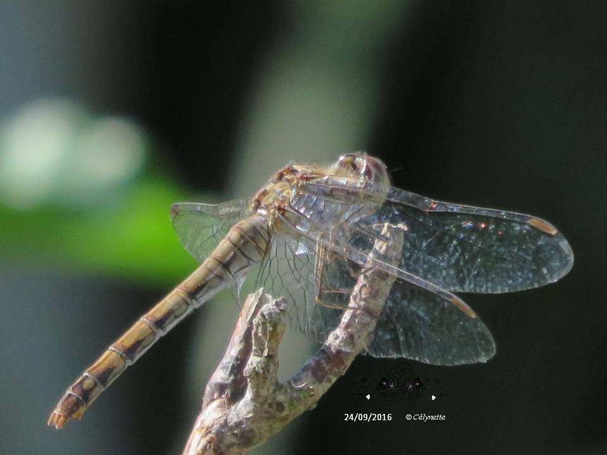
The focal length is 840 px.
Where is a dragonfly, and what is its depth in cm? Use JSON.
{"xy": [332, 255], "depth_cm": 6.9}
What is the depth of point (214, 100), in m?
0.096
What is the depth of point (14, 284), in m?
0.089
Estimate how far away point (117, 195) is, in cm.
9.0
